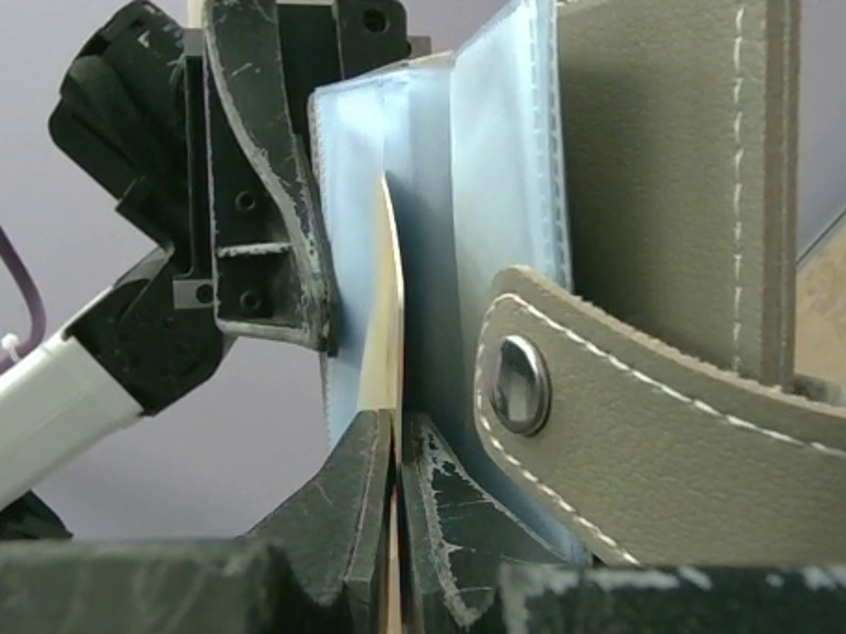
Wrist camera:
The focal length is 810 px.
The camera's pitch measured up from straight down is 75°.
